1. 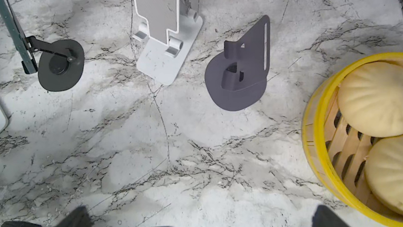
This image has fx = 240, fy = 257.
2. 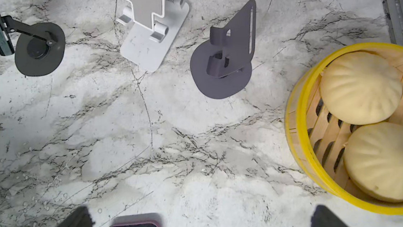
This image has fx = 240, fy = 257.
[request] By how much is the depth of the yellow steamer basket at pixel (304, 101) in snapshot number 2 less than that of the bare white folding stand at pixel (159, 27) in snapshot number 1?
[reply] 5.4 cm
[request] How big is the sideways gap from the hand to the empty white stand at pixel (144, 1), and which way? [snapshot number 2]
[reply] 6.2 cm to the left
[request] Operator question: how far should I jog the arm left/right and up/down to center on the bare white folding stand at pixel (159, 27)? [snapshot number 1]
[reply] 4.7 cm to the left, then 1.1 cm up
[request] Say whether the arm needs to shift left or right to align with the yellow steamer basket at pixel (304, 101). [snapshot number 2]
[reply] right
